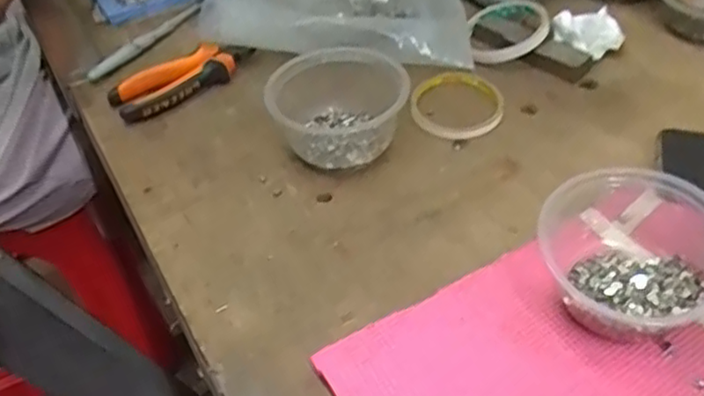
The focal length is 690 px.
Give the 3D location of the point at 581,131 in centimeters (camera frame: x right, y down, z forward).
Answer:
(19.4, -5.6, 58.8)

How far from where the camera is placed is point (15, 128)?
86.6 centimetres

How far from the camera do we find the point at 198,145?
2.015 feet

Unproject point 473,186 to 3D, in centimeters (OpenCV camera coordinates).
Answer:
(9.8, -1.0, 56.0)

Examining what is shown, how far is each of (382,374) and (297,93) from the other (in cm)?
26.1

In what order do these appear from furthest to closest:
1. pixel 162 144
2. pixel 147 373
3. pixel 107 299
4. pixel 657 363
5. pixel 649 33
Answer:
pixel 107 299 > pixel 147 373 > pixel 649 33 > pixel 162 144 > pixel 657 363

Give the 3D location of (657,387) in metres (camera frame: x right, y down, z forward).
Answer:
(0.180, 0.112, 0.409)

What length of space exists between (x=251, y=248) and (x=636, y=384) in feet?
0.905

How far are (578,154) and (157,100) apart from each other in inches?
14.70

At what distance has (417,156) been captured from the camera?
585 mm

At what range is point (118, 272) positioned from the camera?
1259 mm

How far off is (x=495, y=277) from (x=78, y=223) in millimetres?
884

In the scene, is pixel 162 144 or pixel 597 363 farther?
pixel 162 144

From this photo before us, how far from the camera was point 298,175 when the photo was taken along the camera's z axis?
1.902 feet

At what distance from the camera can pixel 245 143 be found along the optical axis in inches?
24.30

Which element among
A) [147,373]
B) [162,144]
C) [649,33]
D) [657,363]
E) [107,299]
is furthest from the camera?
[107,299]

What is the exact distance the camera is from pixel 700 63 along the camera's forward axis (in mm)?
649

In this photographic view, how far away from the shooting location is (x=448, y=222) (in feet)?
1.740

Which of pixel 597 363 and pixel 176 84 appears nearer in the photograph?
pixel 597 363

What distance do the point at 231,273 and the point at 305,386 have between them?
107mm

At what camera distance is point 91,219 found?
3.812ft

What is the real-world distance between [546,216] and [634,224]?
0.325 ft
